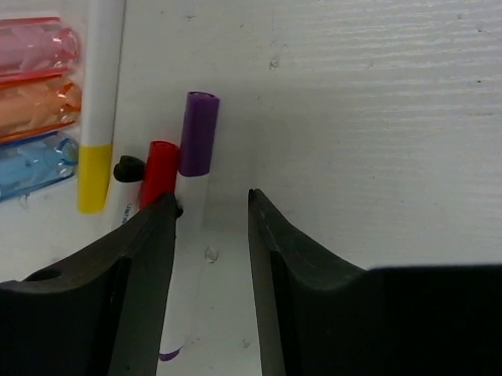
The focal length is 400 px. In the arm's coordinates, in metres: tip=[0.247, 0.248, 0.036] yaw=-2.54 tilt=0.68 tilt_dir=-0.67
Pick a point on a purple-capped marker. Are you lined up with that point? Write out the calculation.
Purple-capped marker: at (199, 134)
Spot straight below the gripper: (218, 190)
Gap right in the picture ≈ -0.004 m
Gap up in the picture ≈ 0.024 m
Picture right, in the arm's axes = (cos(yaw), sin(yaw)) = (cos(-2.54), sin(-2.54)) = (-0.824, -0.566)
Picture up, in the arm's axes = (-sin(yaw), cos(yaw)) = (0.566, -0.824)
Move = gap right × picture right + gap up × picture up = -0.004 × (-0.824, -0.566) + 0.024 × (0.566, -0.824) = (0.017, -0.018) m
New position = tip + move = (0.247, 0.248) + (0.017, -0.018) = (0.264, 0.230) m
Length of the move = √(0.017² + (-0.018)²) = 0.025 m
Lined up (within 0.02 m)? 0.025 ≥ 0.02, so no
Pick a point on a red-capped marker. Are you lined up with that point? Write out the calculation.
Red-capped marker: at (158, 166)
Spot straight below the gripper: (218, 190)
Gap right in the picture ≈ -0.022 m
Gap up in the picture ≈ 0.010 m
Picture right, in the arm's axes = (cos(yaw), sin(yaw)) = (cos(-2.54), sin(-2.54)) = (-0.824, -0.566)
Picture up, in the arm's axes = (-sin(yaw), cos(yaw)) = (0.566, -0.824)
Move = gap right × picture right + gap up × picture up = -0.022 × (-0.824, -0.566) + 0.010 × (0.566, -0.824) = (0.024, 0.004) m
New position = tip + move = (0.247, 0.248) + (0.024, 0.004) = (0.271, 0.252) m
Length of the move = √(0.024² + 0.004²) = 0.024 m
Lined up (within 0.02 m)? 0.024 ≥ 0.02, so no
